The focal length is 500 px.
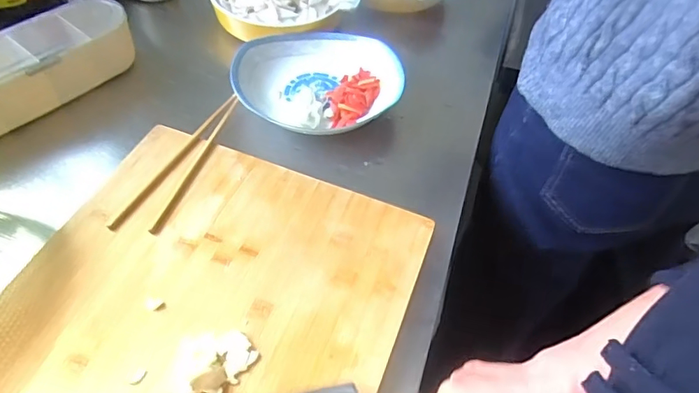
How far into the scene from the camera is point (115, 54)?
0.63m

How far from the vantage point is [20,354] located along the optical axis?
17.08 inches

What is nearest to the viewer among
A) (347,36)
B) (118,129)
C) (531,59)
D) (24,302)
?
(24,302)

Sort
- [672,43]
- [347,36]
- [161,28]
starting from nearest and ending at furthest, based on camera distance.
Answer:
[672,43], [347,36], [161,28]

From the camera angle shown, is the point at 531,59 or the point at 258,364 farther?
the point at 531,59

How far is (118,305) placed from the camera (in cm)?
46.3

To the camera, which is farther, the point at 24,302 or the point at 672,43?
the point at 24,302

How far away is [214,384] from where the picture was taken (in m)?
0.42

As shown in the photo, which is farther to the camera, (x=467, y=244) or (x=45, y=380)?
(x=467, y=244)

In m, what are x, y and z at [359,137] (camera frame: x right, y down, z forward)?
(0.013, -0.075, 0.640)

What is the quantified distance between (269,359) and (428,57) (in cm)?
50.9

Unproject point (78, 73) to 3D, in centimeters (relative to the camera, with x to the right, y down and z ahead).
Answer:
(-32.8, -14.9, 60.8)

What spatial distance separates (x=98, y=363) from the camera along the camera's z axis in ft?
1.42

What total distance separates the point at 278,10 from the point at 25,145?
1.226ft

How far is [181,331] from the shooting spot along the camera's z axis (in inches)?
17.69

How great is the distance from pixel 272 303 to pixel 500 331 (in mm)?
337

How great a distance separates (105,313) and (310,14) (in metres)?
0.49

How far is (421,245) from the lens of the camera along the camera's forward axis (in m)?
0.53

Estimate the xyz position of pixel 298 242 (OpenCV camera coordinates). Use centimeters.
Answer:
(-5.4, 4.8, 52.9)

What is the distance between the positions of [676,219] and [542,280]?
17.0cm

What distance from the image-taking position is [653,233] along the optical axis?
1.967ft

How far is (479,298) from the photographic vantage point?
676mm

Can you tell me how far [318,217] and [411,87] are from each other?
26.4 cm
